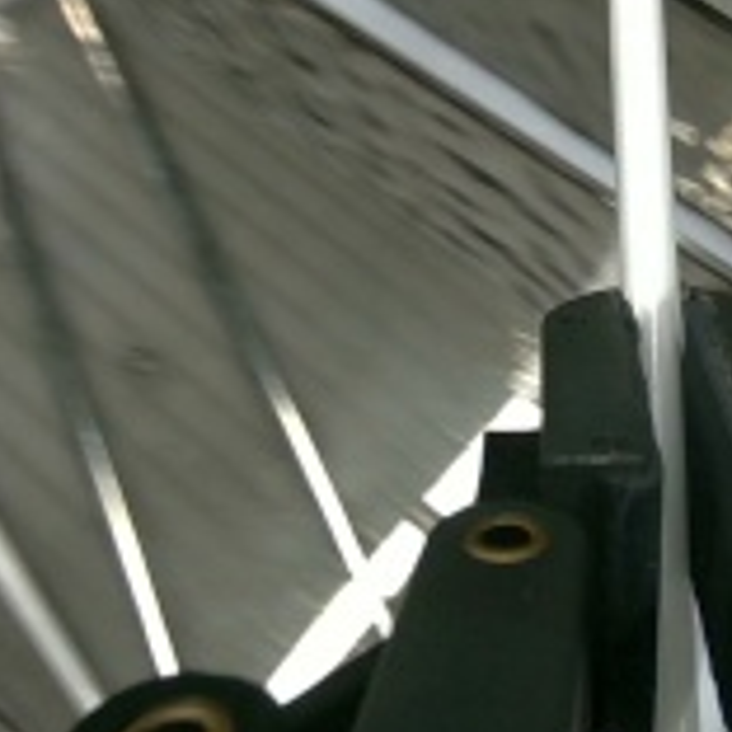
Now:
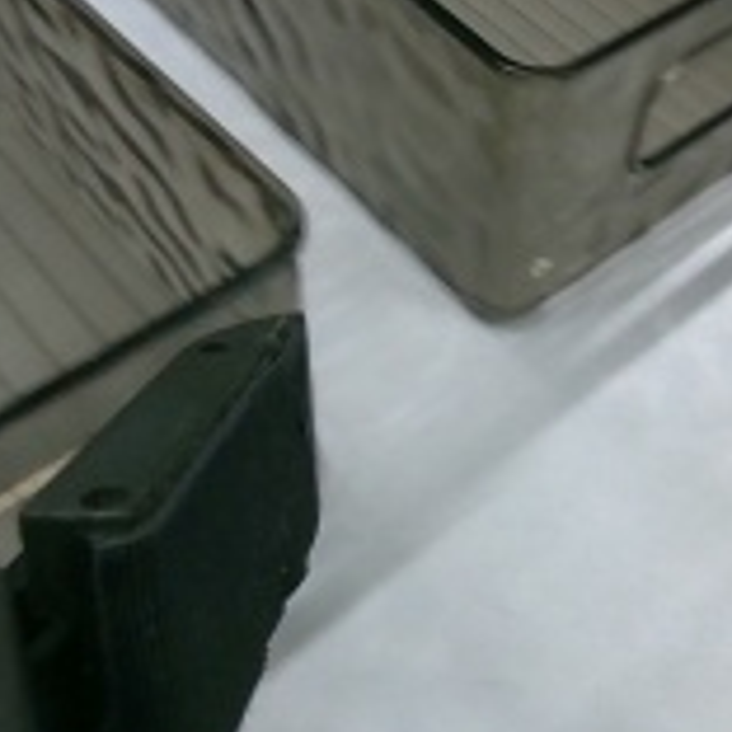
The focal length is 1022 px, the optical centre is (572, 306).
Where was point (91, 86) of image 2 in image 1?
[501, 183]
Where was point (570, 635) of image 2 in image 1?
out of view
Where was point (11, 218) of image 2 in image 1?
[380, 266]
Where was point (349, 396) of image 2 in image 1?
hidden
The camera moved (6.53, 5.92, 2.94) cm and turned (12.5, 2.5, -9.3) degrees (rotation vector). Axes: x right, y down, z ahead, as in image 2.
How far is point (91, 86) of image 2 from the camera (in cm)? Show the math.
Match in image 1: (501, 183)
Lens distortion: small
Without the rotation = (501, 183) rotated by (-12.5, -2.5, 9.3) degrees = (459, 392)
Parallax in x = 459 - 91 = 368 px
Pixels from centre = 459 - 572 = -113 px
Depth = (focal length × move right - pixels from centre × move ahead) / parallax = (1022 × 6.53 - (-113) × 2.94) / 368 = (6673.66 - (-332.22)) / 368 = 7005.88 / 368 = 19.0 cm
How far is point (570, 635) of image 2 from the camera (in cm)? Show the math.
Match in image 1: out of view, so can't triangulate
Estimated depth ≈ 19.5 cm
